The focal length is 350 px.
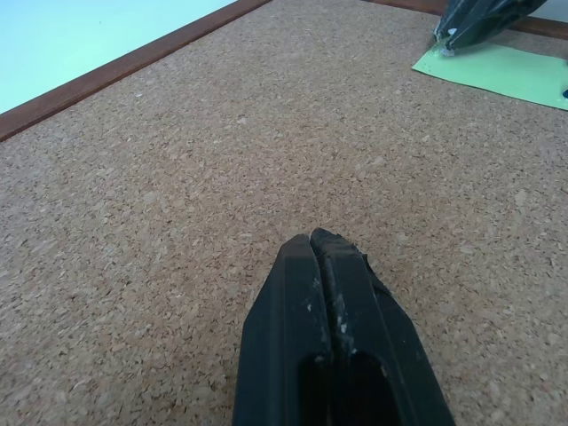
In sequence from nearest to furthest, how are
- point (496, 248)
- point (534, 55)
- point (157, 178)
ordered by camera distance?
point (496, 248) → point (157, 178) → point (534, 55)

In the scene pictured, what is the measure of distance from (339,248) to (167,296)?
5.0 centimetres

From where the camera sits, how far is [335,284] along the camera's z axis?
0.07 m

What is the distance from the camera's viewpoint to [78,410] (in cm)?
8.1

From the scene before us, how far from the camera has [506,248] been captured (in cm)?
10.4

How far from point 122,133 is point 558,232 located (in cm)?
16.4

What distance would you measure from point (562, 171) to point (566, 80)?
0.225 ft

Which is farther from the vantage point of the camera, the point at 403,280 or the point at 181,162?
the point at 181,162

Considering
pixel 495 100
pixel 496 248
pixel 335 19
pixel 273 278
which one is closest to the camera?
pixel 273 278

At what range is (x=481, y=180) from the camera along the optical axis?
0.12m

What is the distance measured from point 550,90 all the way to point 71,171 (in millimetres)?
208

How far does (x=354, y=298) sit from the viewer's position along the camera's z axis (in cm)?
6.8

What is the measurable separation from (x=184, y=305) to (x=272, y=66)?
13.4 cm

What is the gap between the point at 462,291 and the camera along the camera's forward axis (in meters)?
0.10

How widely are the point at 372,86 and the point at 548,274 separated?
0.11 meters

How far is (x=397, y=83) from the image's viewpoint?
6.49 inches

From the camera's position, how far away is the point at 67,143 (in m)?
0.14

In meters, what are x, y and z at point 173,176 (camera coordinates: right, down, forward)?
(-0.041, -0.014, 0.130)

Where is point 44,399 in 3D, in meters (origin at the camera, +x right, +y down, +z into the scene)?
(-0.058, 0.045, 0.083)

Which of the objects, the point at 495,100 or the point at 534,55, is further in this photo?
the point at 534,55

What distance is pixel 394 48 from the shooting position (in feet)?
0.62

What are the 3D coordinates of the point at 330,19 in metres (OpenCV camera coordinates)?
(0.029, -0.122, 0.216)

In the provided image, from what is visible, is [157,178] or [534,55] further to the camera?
[534,55]
